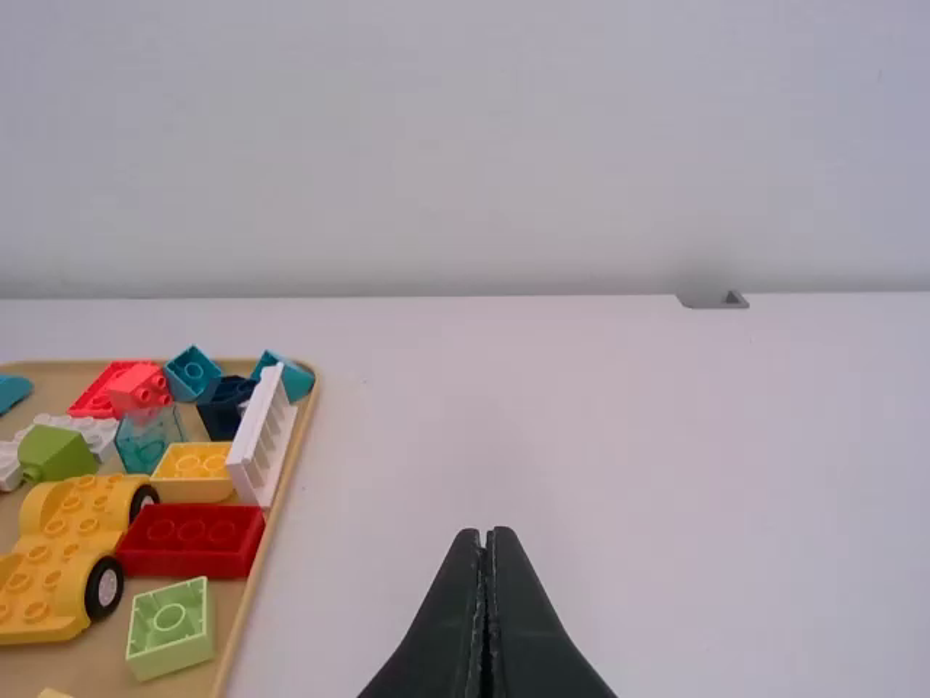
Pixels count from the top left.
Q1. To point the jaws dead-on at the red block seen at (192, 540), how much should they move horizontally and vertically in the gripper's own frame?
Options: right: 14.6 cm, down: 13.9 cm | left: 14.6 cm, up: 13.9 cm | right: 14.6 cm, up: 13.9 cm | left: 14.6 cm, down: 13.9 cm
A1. left: 14.6 cm, down: 13.9 cm

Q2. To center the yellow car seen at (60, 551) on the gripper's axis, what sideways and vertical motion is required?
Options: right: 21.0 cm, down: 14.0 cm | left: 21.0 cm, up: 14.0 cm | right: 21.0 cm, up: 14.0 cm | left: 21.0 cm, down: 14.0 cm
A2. left: 21.0 cm, down: 14.0 cm

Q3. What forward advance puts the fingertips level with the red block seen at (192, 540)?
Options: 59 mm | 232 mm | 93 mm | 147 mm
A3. 147 mm

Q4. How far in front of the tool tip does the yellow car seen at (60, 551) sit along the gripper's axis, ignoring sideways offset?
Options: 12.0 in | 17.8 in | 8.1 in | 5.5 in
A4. 5.5 in

